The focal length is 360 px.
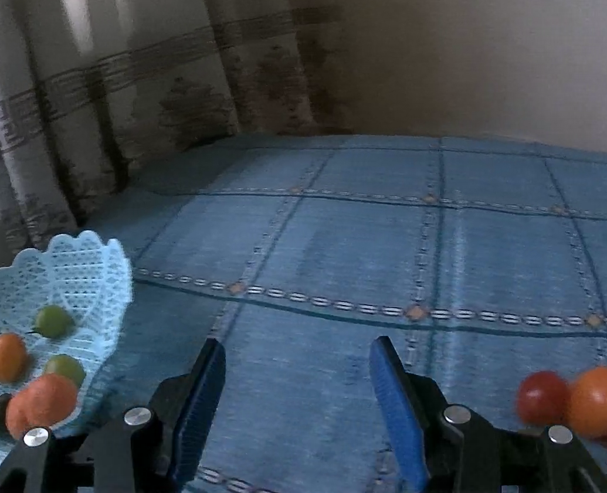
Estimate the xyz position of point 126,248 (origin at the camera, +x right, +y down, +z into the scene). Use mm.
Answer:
(-172, 2, 323)

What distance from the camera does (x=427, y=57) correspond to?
0.898 meters

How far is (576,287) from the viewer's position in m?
0.201

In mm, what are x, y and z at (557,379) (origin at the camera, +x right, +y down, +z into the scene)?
(127, 65, 139)

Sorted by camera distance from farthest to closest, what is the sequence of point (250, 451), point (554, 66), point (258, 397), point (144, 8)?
point (554, 66) → point (144, 8) → point (258, 397) → point (250, 451)

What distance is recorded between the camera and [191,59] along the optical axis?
1.651ft

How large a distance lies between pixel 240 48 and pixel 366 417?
0.637m

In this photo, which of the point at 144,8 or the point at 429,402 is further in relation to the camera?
the point at 144,8

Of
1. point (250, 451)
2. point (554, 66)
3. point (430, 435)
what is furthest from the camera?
point (554, 66)

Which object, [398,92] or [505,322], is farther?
[398,92]

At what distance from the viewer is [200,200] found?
0.375 metres

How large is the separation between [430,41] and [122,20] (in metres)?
0.825

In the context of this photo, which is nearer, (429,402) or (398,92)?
(429,402)

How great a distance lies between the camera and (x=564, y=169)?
1.051 feet

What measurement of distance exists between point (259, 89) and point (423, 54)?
1.776 feet

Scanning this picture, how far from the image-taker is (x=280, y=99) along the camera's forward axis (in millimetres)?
720

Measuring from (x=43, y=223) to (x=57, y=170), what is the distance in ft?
0.218

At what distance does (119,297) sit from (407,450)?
0.232 meters

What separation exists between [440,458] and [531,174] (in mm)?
356

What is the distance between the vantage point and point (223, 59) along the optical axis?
543 mm

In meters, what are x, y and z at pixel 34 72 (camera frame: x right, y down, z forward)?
(-0.282, -0.186, 0.269)

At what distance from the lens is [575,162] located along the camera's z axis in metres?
0.330

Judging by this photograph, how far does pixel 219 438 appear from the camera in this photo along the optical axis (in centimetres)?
17.2
